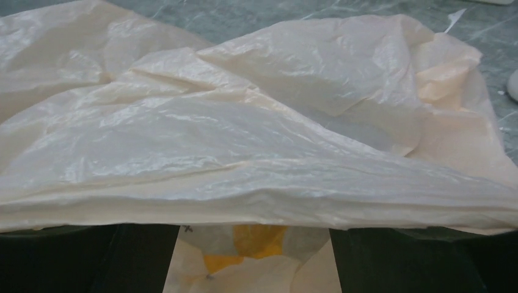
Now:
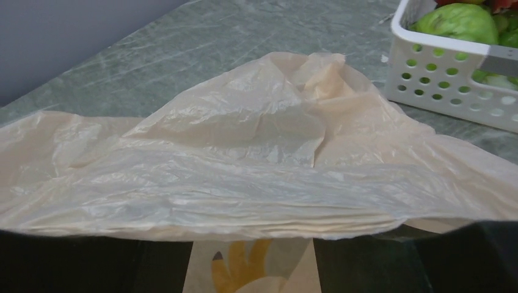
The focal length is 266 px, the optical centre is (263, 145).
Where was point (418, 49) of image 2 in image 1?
out of view
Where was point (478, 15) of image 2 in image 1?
out of view
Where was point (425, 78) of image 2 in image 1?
out of view
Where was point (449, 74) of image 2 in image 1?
out of view
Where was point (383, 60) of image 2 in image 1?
out of view
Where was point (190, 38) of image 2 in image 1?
out of view
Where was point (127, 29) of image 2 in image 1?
out of view
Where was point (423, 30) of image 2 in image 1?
out of view
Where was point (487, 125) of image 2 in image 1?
out of view
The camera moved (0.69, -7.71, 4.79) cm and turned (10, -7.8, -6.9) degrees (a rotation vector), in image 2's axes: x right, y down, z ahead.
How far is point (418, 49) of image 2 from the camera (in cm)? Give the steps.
Match in image 1: out of view, so can't triangulate
Estimated depth ≈ 20.6 cm
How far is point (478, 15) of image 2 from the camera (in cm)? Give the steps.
Match in image 1: out of view, so can't triangulate
Estimated depth ≈ 20.1 cm
